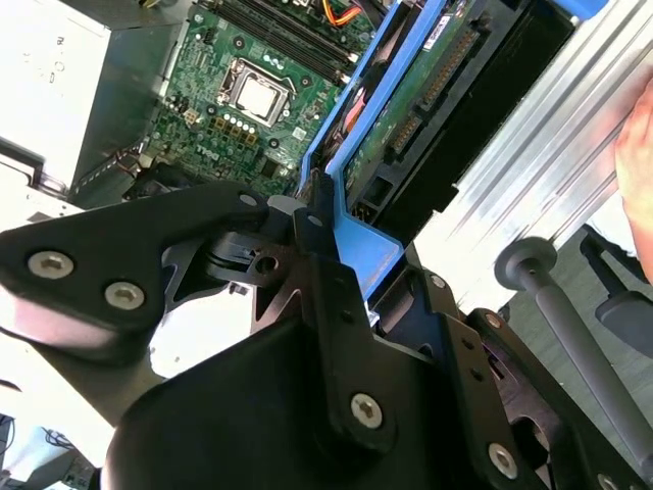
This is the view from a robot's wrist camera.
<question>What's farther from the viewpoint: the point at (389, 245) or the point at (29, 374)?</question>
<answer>The more distant is the point at (389, 245).</answer>
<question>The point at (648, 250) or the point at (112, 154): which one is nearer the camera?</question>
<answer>The point at (112, 154) is in front.</answer>
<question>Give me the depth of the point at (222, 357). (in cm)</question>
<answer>Roughly 7.0 centimetres from the viewpoint.</answer>
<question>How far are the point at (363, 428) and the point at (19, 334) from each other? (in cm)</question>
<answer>roughly 5.7 centimetres</answer>
